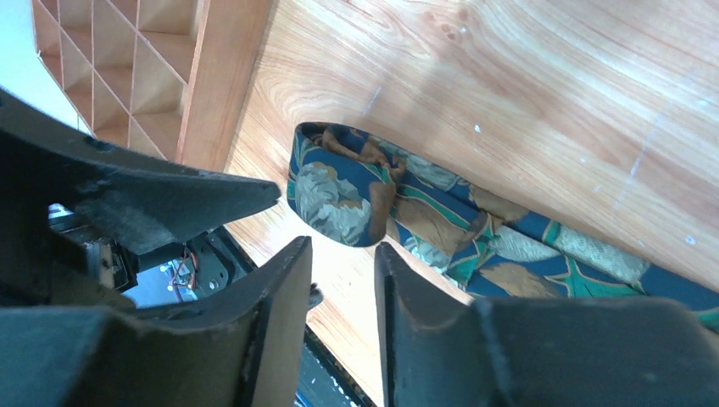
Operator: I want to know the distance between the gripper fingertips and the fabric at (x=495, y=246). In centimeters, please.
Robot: 8.9 centimetres
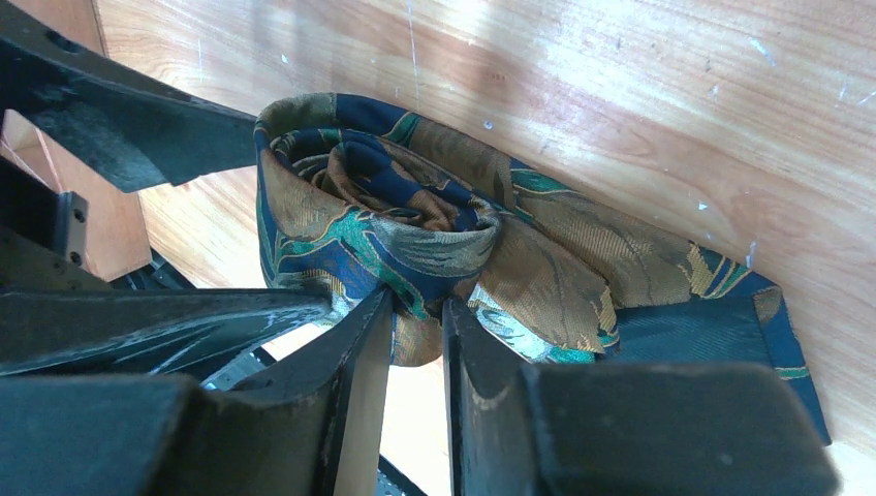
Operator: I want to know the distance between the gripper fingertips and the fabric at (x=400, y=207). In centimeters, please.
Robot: 3.2 centimetres
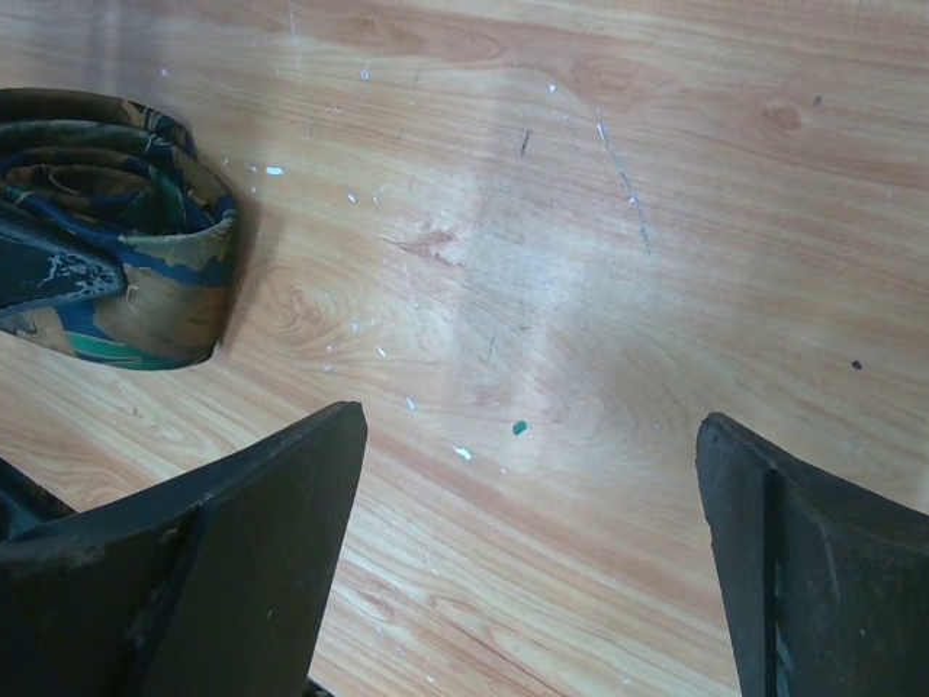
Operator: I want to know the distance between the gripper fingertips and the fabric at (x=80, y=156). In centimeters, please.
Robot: 19.3 centimetres
